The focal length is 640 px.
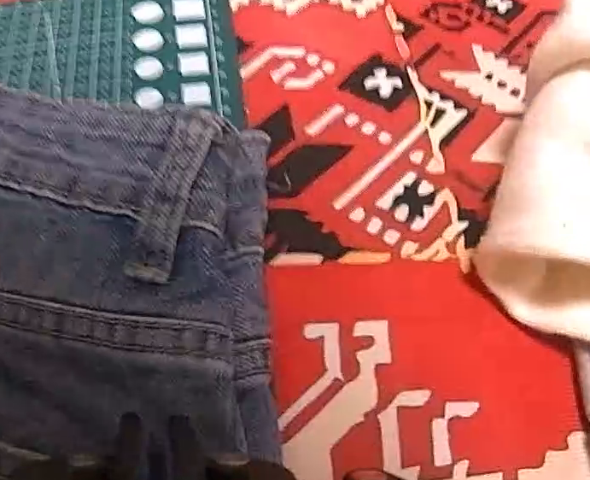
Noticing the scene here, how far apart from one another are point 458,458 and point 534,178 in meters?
0.087

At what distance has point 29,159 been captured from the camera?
197mm

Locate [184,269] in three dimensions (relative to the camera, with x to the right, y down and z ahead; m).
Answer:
(-0.032, 0.008, 0.181)

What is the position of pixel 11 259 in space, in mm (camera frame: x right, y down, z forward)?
(-86, 5, 179)

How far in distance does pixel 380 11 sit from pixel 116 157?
0.156m

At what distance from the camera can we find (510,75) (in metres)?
0.269

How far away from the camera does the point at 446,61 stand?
270 millimetres

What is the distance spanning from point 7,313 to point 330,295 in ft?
0.338

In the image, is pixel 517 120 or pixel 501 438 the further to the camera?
pixel 517 120

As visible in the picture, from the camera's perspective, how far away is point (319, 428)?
18.7cm

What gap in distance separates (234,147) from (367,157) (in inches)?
2.30

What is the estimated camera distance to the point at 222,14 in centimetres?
27.3

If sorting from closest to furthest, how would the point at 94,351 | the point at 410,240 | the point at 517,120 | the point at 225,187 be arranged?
the point at 94,351, the point at 225,187, the point at 410,240, the point at 517,120

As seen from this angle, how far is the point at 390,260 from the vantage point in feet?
0.715

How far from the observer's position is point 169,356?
171mm

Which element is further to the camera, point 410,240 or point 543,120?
point 410,240

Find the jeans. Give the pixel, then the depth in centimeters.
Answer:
(5, 271), 17.8 centimeters

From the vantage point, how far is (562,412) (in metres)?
0.195
